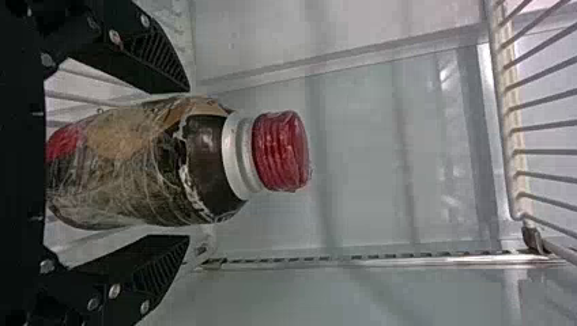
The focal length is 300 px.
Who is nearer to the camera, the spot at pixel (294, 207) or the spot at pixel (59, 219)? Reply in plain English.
Closer: the spot at pixel (59, 219)

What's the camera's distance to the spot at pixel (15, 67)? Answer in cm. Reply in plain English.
Roughly 7.8 cm from the viewpoint.

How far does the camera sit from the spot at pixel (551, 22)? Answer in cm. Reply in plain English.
About 23.6 cm from the camera.

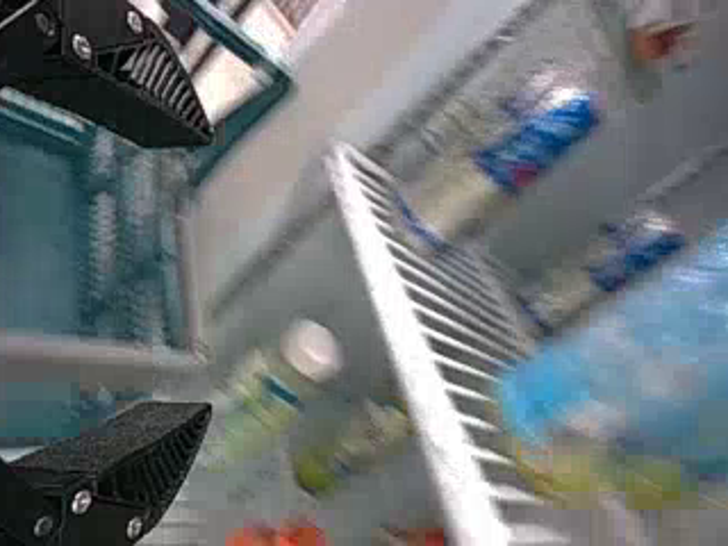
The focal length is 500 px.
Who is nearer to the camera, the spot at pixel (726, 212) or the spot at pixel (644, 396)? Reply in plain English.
Closer: the spot at pixel (644, 396)

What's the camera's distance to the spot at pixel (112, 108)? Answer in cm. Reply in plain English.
Roughly 13.9 cm from the viewpoint.

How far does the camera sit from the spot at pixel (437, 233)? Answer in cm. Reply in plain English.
About 30.9 cm from the camera.

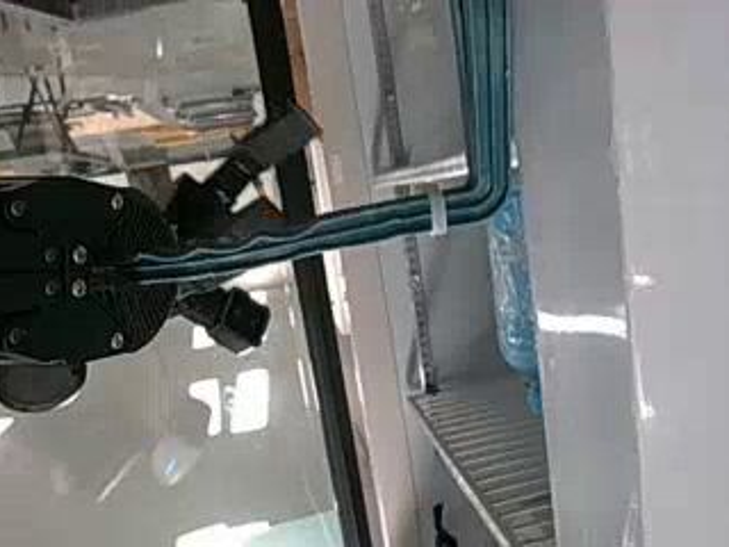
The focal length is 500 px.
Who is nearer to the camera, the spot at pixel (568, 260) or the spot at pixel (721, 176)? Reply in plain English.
Closer: the spot at pixel (721, 176)

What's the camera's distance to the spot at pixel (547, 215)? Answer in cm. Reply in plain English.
Roughly 14.6 cm from the viewpoint.

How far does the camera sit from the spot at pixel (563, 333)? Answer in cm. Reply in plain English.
About 14.9 cm from the camera.

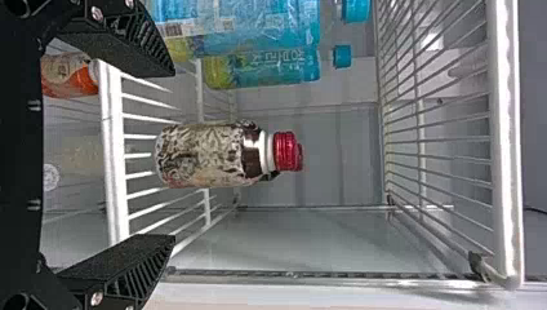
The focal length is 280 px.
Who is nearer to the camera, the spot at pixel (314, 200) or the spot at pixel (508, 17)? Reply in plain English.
Closer: the spot at pixel (508, 17)

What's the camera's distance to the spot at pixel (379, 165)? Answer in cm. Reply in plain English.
Roughly 52.8 cm from the viewpoint.

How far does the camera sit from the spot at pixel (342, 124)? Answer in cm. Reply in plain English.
About 53.6 cm from the camera.

